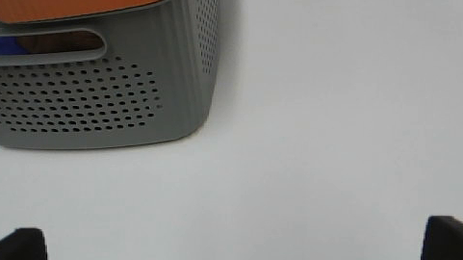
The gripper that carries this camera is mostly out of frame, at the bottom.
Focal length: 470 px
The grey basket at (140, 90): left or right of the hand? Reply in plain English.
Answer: From the hand's current position, the grey basket at (140, 90) is to the left.
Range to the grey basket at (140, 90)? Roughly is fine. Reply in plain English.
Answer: From the lens, the grey basket at (140, 90) is about 0.41m away.
